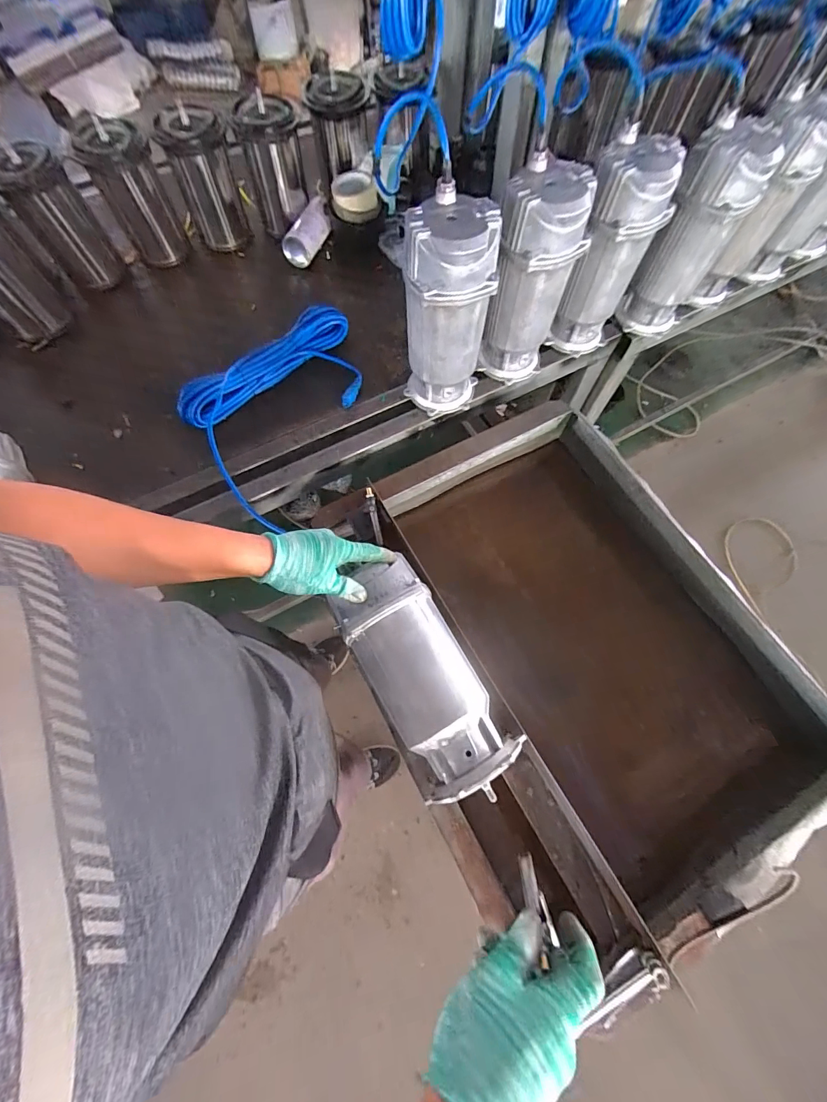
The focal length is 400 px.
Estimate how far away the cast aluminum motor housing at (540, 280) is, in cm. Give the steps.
Edges: (546, 150), (511, 382)
Real size ≈ 39.5 cm
Size in pixels = √((546 − 511)² + (382 − 150)²) = 235 px
Depth = focal length × real size / size in pixels = 400 × 39.5 / 235 = 67.2 cm
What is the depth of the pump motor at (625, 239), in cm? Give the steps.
Edges: (637, 124), (572, 355)
Real size ≈ 42.0 cm
Size in pixels = √((637 − 572)² + (355 − 124)²) = 240 px
Depth = focal length × real size / size in pixels = 400 × 42.0 / 240 = 70.0 cm
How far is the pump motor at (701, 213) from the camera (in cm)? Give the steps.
Edges: (756, 118), (641, 335)
Real size ≈ 44.7 cm
Size in pixels = √((756 − 641)² + (335 − 118)²) = 246 px
Depth = focal length × real size / size in pixels = 400 × 44.7 / 246 = 72.7 cm
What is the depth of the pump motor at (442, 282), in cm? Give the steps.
Edges: (453, 181), (438, 415)
Real size ≈ 37.7 cm
Size in pixels = √((453 − 438)² + (415 − 181)²) = 234 px
Depth = focal length × real size / size in pixels = 400 × 37.7 / 234 = 64.4 cm
